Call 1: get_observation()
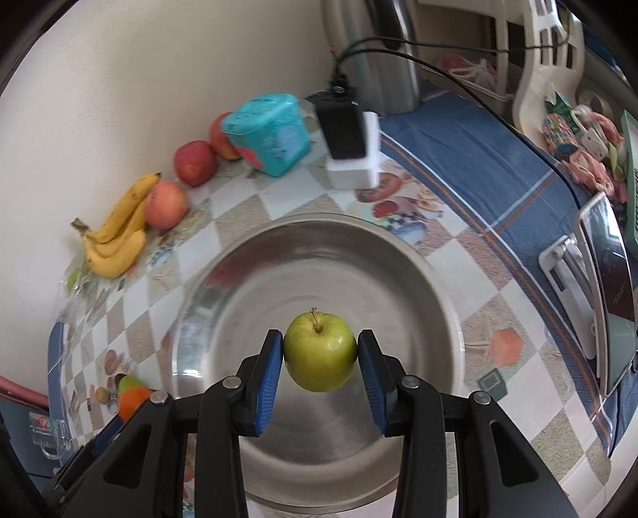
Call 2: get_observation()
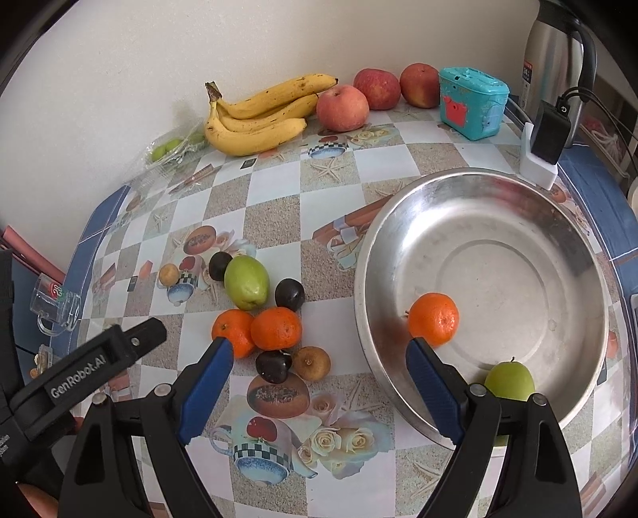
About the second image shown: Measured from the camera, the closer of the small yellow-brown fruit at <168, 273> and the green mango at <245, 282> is the green mango.
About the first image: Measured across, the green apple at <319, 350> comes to 0.036 meters.
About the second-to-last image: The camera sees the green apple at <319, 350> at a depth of 0.103 meters.
